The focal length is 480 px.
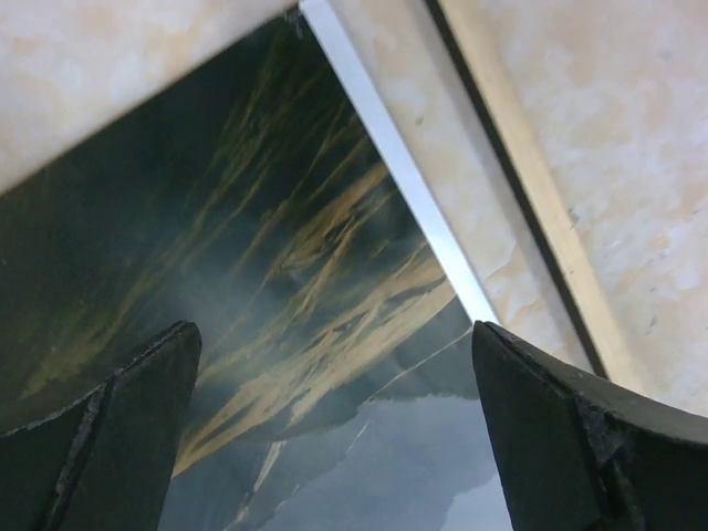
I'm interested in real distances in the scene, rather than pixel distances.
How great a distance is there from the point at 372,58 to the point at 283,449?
0.724 feet

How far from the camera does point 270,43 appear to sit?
8.98 inches

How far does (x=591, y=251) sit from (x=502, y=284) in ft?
0.169

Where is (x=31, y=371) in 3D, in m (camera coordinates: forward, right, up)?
(0.257, -0.180, -0.059)

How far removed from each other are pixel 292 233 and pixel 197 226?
0.050 meters

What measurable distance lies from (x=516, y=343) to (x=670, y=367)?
0.741ft

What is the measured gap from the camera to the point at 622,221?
0.868ft

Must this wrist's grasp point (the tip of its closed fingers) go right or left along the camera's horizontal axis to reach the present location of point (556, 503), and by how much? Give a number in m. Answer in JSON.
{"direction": "right", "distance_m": 0.045}

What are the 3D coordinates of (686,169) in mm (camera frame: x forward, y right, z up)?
(260, 177, 51)

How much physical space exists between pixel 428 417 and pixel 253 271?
131mm

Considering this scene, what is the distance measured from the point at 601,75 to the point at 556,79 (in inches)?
0.90

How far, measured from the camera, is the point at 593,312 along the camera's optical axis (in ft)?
0.903

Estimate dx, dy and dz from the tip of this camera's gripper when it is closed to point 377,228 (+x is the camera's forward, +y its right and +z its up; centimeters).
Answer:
(10.3, 1.8, 3.9)

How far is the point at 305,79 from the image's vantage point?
9.16 inches

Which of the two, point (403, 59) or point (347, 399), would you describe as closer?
point (403, 59)

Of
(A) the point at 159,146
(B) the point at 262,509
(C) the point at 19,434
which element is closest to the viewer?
(C) the point at 19,434

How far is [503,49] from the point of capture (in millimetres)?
241

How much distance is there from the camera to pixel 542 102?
24.8 centimetres

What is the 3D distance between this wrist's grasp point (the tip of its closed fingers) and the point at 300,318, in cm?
11.4

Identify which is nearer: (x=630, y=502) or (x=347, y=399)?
(x=630, y=502)

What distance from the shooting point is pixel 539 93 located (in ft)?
0.809

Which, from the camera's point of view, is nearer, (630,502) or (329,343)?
(630,502)

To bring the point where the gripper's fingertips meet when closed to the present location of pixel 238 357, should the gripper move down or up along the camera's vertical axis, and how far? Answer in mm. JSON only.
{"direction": "down", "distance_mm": 32}

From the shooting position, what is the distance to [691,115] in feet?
0.834

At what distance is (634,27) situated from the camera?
242 mm

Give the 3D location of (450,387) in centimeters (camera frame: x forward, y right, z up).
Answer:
(27.6, 5.5, -7.0)

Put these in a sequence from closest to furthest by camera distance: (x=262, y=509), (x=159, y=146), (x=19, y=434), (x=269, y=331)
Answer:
(x=19, y=434) < (x=159, y=146) < (x=269, y=331) < (x=262, y=509)
